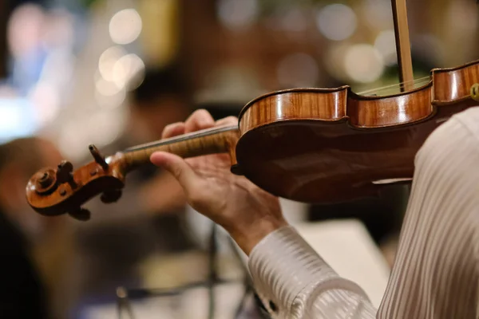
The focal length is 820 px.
(1) Estimate depth: the violin neck seen at 187,146. Give it in cm.
Solution: About 86.9 centimeters
(2) How far away does the violin pegbox sit from the point where this was shot in cm?
Solution: About 88.1 centimeters
(3) Point 372,150 is how far from the camera in cm?
Solution: About 83.0 centimeters
(4) Find the depth of point 382,108. Give it in cm.
Solution: About 77.3 centimeters
(5) Is the distance from the camera to point 225,188 smaller than the distance from the camera to point 462,191?
Solution: No
